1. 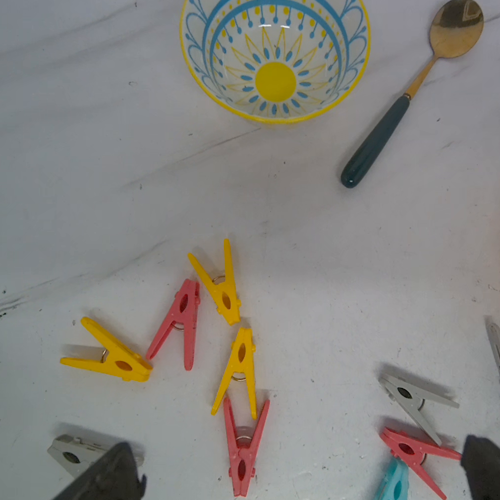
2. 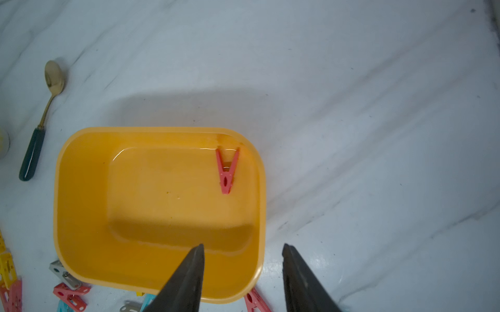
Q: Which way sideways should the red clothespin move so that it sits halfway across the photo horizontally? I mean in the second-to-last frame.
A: Left.
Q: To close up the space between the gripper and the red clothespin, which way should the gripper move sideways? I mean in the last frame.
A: Left.
